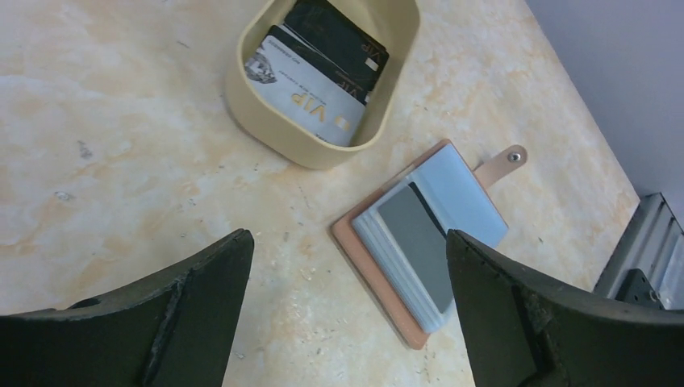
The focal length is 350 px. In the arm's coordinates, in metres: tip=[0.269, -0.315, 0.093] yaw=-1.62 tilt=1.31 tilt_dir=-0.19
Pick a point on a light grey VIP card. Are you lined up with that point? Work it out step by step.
Light grey VIP card: at (300, 92)
Spot straight below the gripper: (286, 269)
Error right in the image ~ -0.007 m (as if seen from straight overhead; perspective puts the point's pixel right of the landing spot)
Error up in the image ~ 0.116 m
Image right, in the arm's axes = (cos(yaw), sin(yaw)) = (cos(-1.62), sin(-1.62)) = (-0.049, -0.999)
Image up, in the arm's axes = (-sin(yaw), cos(yaw)) = (0.999, -0.049)
Move = error right * image right + error up * image up = -0.007 * (-0.049, -0.999) + 0.116 * (0.999, -0.049) = (0.116, 0.001) m
New position = tip + move = (0.269, -0.315) + (0.116, 0.001) = (0.385, -0.314) m
Distance to move = sqrt(0.116**2 + 0.001**2) = 0.116 m
Lined up (within 0.02 m)? 0.116 >= 0.02, so no
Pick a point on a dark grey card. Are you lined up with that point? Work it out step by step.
Dark grey card: at (405, 211)
Spot straight below the gripper: (286, 269)
Error right in the image ~ 0.080 m
Error up in the image ~ 0.046 m
Image right, in the arm's axes = (cos(yaw), sin(yaw)) = (cos(-1.62), sin(-1.62)) = (-0.049, -0.999)
Image up, in the arm's axes = (-sin(yaw), cos(yaw)) = (0.999, -0.049)
Move = error right * image right + error up * image up = 0.080 * (-0.049, -0.999) + 0.046 * (0.999, -0.049) = (0.042, -0.082) m
New position = tip + move = (0.269, -0.315) + (0.042, -0.082) = (0.311, -0.397) m
Distance to move = sqrt(0.042**2 + (-0.082)**2) = 0.092 m
Lined up (within 0.02 m)? 0.092 >= 0.02, so no
